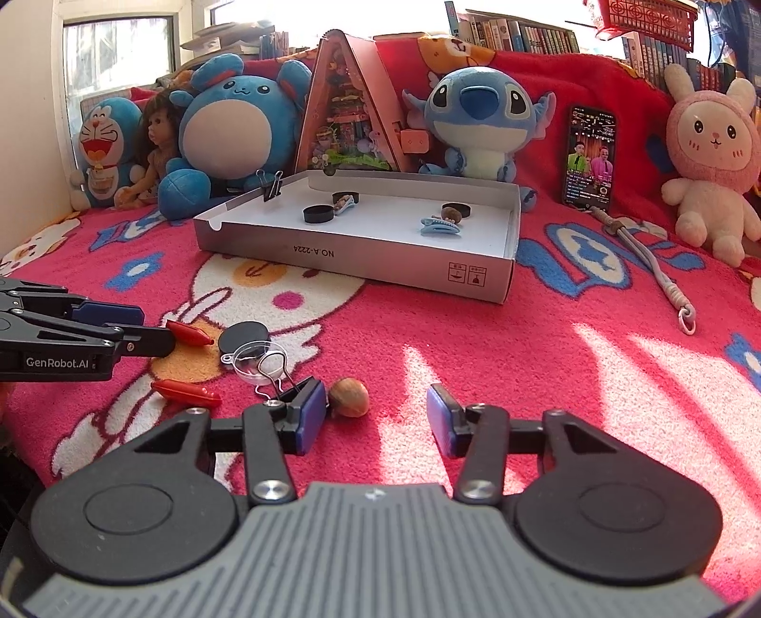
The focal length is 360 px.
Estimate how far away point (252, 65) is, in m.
0.467
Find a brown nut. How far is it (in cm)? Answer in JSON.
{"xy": [348, 404], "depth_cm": 16.3}
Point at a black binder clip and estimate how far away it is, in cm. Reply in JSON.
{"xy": [272, 186], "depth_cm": 41.8}
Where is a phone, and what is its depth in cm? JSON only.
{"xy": [590, 159], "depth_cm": 42.1}
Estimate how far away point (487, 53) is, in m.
0.434
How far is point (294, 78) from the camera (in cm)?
44.7
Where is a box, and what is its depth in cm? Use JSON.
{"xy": [361, 265], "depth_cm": 26.8}
